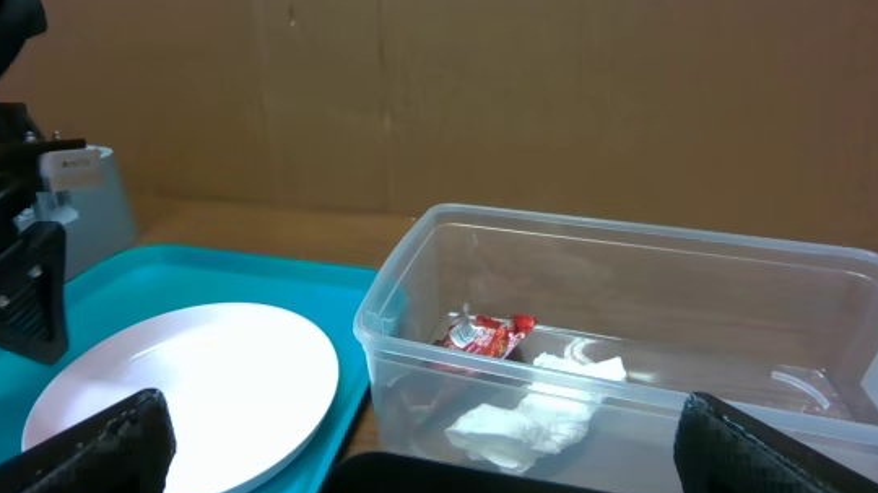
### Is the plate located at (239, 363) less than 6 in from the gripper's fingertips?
No

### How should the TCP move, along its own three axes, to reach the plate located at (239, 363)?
Left: 5.2 in, down: 6.9 in, forward: 9.1 in

